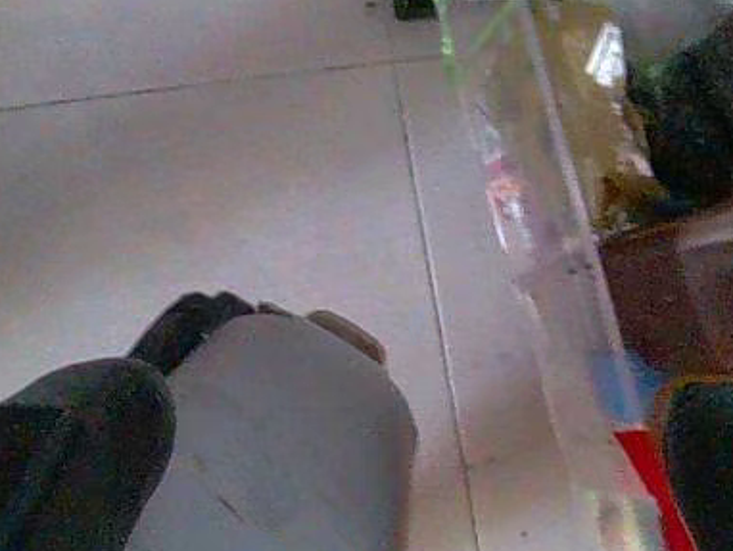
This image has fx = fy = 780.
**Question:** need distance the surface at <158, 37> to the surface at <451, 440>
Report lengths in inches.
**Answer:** 13.1

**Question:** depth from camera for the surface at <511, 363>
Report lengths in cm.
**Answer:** 51.5

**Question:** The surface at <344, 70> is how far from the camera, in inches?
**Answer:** 21.3

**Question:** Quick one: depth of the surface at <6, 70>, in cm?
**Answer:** 51.4

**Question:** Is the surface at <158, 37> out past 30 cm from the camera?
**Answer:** Yep

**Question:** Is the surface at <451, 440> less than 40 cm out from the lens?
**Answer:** Nope

